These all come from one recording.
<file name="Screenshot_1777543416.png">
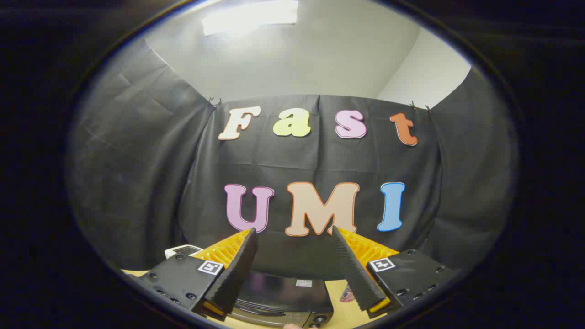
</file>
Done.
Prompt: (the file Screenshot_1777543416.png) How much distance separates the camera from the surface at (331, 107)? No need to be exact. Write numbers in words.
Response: ninety-one centimetres

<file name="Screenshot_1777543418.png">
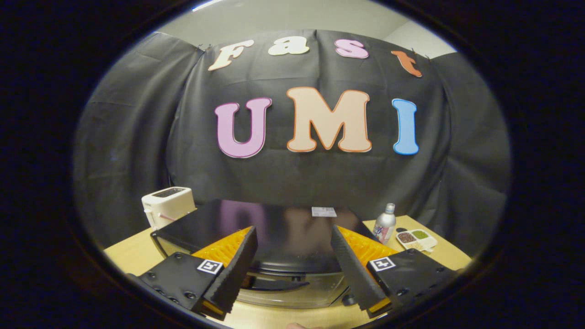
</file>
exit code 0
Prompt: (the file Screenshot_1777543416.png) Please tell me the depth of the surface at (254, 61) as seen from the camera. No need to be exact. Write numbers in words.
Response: one hundred forty-seven centimetres

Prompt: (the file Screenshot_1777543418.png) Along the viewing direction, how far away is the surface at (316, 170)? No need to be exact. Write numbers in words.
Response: sixty centimetres

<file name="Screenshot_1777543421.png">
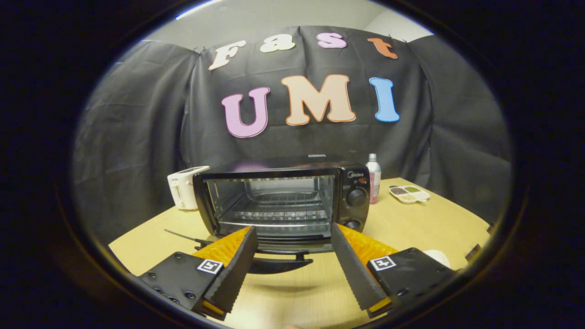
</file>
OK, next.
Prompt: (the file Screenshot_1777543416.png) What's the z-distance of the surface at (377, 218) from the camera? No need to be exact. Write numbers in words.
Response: sixty-five centimetres

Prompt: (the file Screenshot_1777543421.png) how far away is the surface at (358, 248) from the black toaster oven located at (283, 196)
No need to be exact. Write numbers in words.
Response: thirty-nine centimetres

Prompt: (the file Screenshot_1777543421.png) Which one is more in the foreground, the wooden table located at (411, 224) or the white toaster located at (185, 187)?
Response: the wooden table

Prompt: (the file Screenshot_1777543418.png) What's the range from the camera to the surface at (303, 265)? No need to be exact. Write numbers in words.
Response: thirteen centimetres

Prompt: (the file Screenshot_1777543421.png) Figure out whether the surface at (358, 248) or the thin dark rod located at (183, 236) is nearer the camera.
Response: the surface at (358, 248)

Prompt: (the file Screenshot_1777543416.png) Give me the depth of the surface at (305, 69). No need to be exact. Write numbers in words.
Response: one hundred sixty-six centimetres

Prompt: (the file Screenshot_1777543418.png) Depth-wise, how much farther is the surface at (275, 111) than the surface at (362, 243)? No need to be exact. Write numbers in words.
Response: forty-seven centimetres

